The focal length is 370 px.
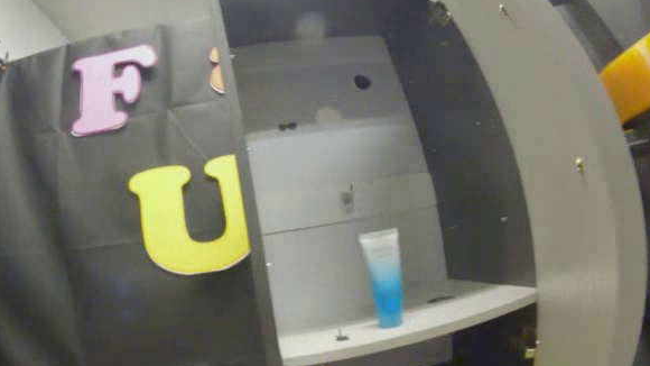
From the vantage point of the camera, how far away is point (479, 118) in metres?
0.54

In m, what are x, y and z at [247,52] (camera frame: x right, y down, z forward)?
(-0.164, -0.347, 0.768)

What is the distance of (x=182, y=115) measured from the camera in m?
0.98

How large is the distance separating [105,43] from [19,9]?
4.838 feet

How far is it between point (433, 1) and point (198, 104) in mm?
753

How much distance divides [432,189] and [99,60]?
111.6cm

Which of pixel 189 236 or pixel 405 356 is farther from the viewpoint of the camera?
pixel 189 236

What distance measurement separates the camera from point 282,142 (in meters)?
0.72

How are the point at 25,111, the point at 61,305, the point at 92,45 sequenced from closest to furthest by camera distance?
the point at 61,305, the point at 25,111, the point at 92,45

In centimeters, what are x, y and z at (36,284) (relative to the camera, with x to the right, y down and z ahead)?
(-77.7, 32.0, 70.8)

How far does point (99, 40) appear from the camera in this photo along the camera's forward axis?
1.02 m

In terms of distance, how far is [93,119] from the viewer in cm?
91.4

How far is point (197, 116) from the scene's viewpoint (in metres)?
0.99

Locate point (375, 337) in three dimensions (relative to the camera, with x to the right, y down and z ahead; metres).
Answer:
(0.074, 0.211, 0.404)

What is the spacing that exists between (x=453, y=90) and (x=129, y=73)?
0.96 m

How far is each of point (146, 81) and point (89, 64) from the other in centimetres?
23.9

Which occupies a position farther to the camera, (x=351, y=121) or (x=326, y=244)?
(x=351, y=121)

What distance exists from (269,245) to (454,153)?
404 mm

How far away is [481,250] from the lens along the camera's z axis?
590mm

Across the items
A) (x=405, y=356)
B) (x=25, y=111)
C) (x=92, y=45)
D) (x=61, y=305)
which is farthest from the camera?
(x=92, y=45)

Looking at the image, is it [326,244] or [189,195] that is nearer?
[326,244]

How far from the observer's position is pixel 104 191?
0.85 meters

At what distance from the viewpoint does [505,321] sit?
502 mm
